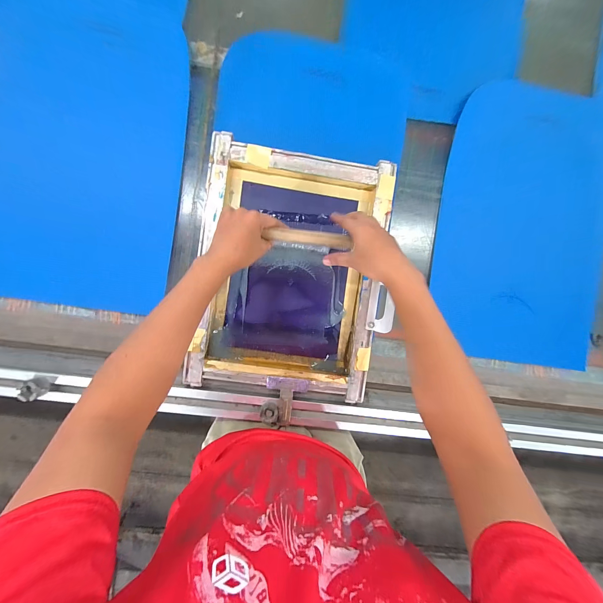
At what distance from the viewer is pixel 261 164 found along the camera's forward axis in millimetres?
537

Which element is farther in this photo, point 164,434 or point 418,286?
point 164,434

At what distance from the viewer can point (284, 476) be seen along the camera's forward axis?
0.342 m

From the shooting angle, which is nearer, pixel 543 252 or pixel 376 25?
pixel 376 25

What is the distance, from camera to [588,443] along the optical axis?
0.602m

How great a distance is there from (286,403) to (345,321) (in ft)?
0.686

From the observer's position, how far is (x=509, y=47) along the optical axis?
1.868ft

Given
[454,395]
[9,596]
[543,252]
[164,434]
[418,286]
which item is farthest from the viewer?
[164,434]

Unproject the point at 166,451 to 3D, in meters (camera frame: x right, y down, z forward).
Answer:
(-0.641, 0.710, 1.288)

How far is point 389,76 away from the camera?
1.821 feet

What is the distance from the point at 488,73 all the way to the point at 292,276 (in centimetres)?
59.7

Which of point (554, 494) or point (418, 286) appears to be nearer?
point (418, 286)

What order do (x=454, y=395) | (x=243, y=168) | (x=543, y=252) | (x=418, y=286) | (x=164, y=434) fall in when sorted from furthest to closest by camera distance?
(x=164, y=434) → (x=543, y=252) → (x=243, y=168) → (x=418, y=286) → (x=454, y=395)

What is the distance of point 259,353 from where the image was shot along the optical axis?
0.579 m

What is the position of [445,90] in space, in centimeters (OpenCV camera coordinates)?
(29.3, -42.9, 55.2)

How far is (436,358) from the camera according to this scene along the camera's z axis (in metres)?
0.334

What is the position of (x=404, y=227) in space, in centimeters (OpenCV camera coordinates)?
(22.4, -16.1, 59.2)

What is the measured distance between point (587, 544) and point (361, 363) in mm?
1856

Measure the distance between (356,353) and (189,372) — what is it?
342mm

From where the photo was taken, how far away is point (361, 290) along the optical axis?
0.566 metres

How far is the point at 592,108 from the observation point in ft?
1.951

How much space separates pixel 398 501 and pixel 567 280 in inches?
50.12

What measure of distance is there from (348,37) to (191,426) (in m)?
1.533
